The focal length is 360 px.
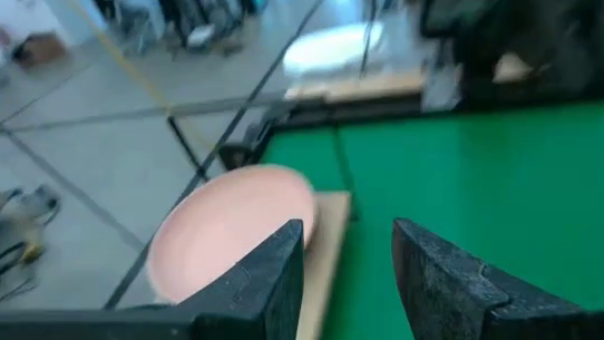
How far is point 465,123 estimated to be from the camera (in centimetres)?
54.0

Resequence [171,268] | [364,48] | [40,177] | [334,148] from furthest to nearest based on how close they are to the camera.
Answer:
[40,177]
[364,48]
[334,148]
[171,268]

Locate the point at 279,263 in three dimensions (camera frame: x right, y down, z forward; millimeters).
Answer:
(-5, 20, 75)

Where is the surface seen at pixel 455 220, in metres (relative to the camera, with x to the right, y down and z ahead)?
(0.180, 0.059, 0.414)

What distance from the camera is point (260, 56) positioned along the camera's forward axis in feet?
11.05

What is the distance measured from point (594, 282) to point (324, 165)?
1.158 feet

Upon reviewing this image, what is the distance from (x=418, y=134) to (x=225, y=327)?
55.0 centimetres

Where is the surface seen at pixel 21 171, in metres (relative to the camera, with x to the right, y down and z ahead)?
(-2.269, 0.010, 2.985)

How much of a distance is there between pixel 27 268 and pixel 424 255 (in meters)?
2.50

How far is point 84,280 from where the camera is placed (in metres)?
1.78

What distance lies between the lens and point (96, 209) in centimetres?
224.3

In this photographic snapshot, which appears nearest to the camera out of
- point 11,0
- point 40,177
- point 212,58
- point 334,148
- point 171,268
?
point 171,268

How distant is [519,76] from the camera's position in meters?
0.56

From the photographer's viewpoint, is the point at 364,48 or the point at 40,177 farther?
the point at 40,177

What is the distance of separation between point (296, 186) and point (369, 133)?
0.720 feet

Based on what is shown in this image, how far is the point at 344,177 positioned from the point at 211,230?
19.8 centimetres

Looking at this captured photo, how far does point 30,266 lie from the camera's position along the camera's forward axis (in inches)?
78.58

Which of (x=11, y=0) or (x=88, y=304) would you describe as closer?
(x=88, y=304)

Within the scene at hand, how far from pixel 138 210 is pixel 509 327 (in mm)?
2263

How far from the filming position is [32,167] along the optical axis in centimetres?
298.3

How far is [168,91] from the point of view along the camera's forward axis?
11.052 feet

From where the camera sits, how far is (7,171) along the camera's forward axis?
3077 millimetres

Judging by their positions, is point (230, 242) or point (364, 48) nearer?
point (230, 242)
